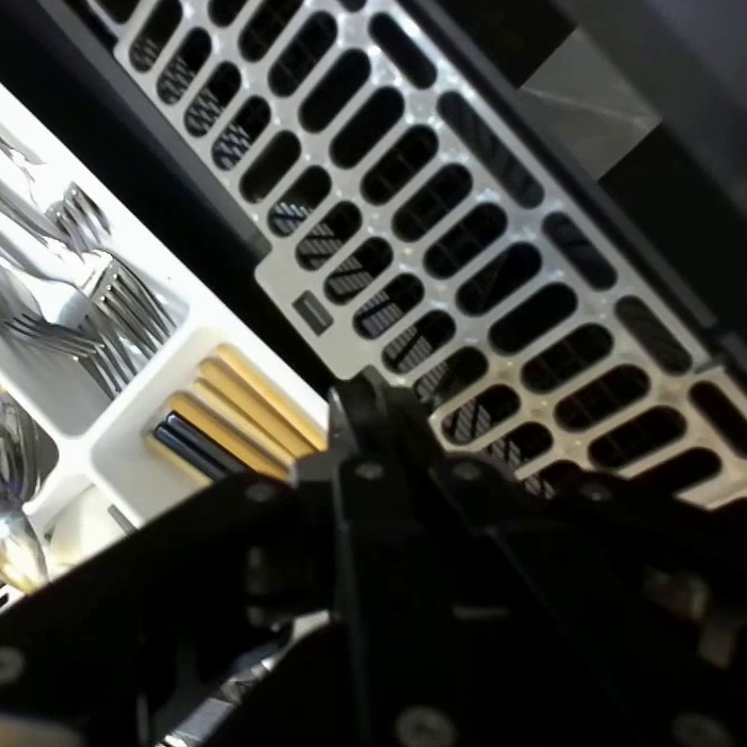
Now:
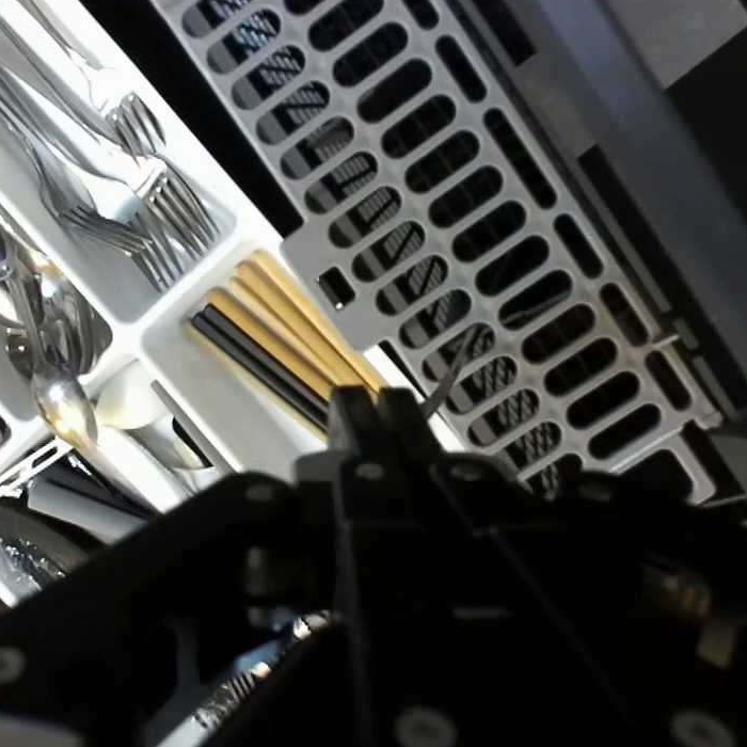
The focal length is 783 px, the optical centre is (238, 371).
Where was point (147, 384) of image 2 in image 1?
[105, 511]
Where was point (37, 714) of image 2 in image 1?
on the gripper
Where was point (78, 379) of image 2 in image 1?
[23, 508]
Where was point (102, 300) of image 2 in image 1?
[46, 413]
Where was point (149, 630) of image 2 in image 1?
on the gripper
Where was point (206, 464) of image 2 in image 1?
hidden
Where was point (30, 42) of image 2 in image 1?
out of view
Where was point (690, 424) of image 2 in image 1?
out of view
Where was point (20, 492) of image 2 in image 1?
out of view
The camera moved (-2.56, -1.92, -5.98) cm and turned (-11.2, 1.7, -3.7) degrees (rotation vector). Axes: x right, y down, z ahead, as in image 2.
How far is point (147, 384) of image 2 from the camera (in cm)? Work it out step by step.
Match in image 1: (105, 511)
Lens distortion: small
Corrected for the turn = (105, 511) rotated by (11.2, -1.7, 3.7) degrees = (79, 347)
Parallax in x = 79 - 147 = -68 px
Pixels from centre = 79 - 238 = -159 px
Depth = (focal length * move right - pixels from centre * move ahead) / parallax = (783 * (-2.56) - (-159) * (-5.98)) / (-68) = (-2004.48 - 950.82) / (-68) = -2955.3 / (-68) = 43.5 cm
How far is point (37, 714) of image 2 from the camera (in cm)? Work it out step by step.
Match in image 1: it moves with the camera, so can't triangulate
Depth: about 8.3 cm
